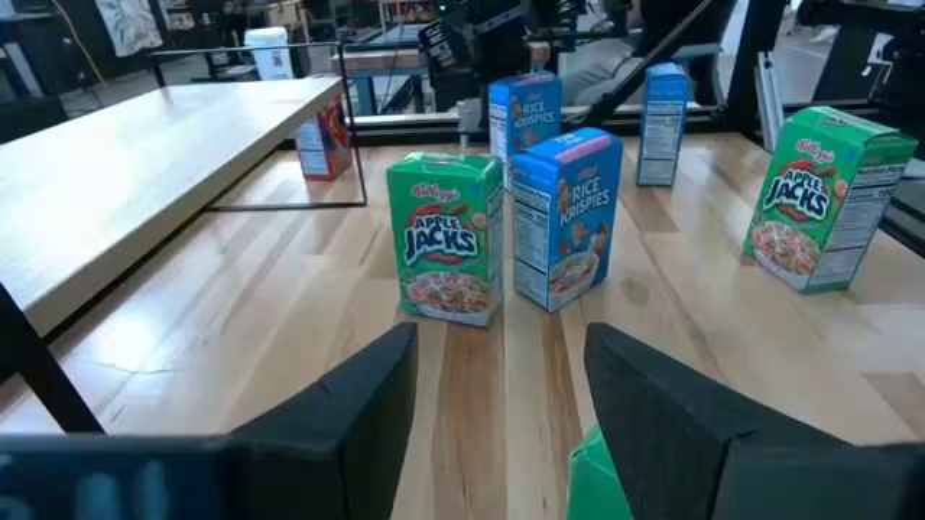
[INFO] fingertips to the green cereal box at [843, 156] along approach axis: 0.229 meters.
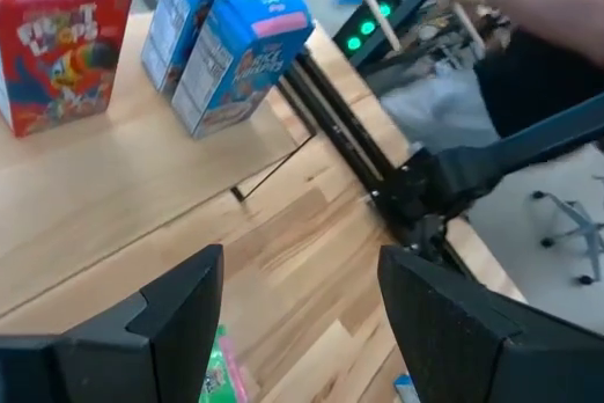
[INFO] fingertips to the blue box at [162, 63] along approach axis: 0.238 meters.
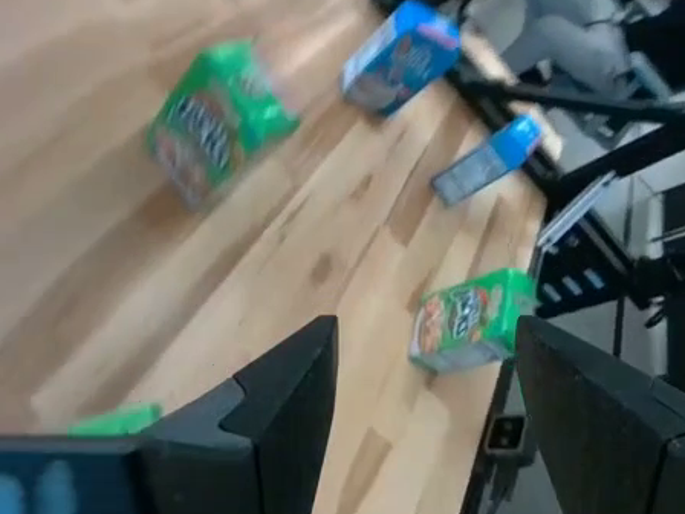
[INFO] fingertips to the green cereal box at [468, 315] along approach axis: 0.325 meters.
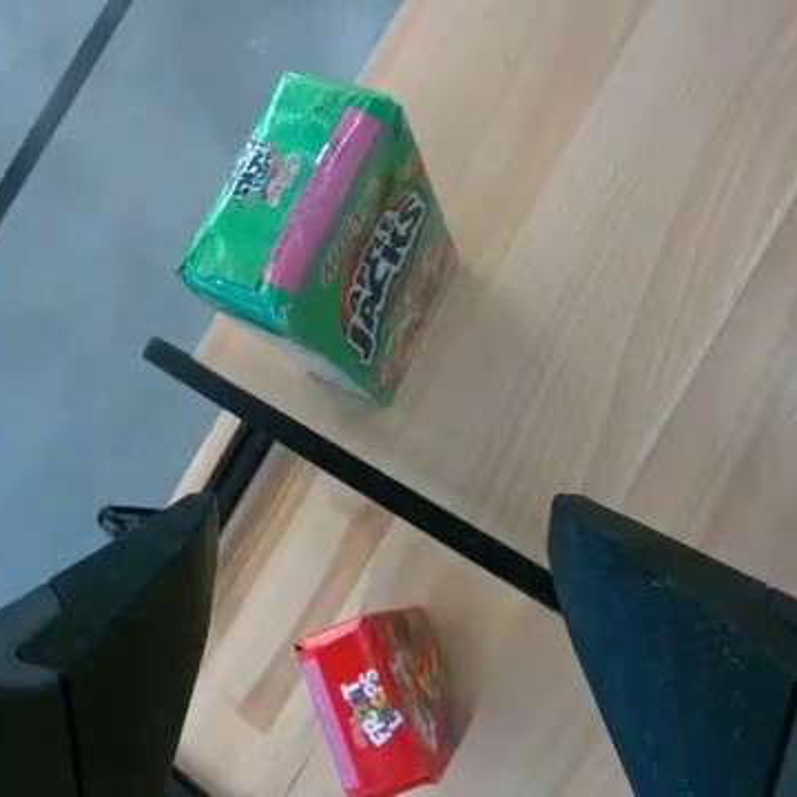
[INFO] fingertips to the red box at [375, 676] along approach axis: 0.153 meters.
